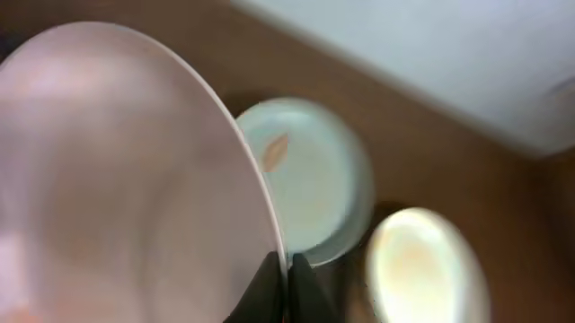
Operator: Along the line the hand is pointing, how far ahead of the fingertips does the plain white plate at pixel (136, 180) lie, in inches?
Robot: 1.9
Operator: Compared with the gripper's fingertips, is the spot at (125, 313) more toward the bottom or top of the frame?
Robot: bottom
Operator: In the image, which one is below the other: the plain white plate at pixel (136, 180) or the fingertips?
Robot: the fingertips
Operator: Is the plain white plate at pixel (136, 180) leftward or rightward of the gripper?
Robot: left
